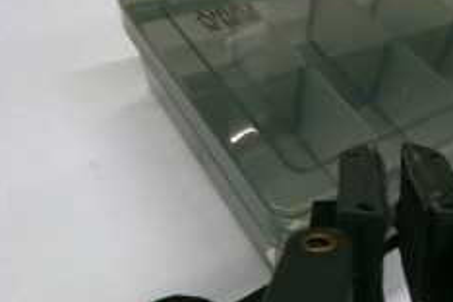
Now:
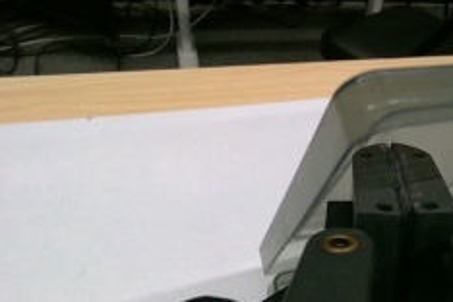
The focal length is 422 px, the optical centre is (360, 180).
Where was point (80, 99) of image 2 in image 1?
out of view
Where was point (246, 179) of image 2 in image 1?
out of view
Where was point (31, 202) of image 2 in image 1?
out of view
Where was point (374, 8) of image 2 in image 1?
out of view
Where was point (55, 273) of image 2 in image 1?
out of view
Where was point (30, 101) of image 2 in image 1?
out of view
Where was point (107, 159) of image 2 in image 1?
out of view
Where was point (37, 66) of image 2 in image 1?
out of view
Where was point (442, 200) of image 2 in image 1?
on the gripper
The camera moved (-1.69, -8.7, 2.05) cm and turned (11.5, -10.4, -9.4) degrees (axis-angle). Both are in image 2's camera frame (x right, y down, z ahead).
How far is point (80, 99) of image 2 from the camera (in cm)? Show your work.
Match in image 1: out of view, so can't triangulate
Depth ~ 34.4 cm
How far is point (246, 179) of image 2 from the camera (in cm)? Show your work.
Match in image 1: out of view, so can't triangulate
Depth ~ 28.1 cm
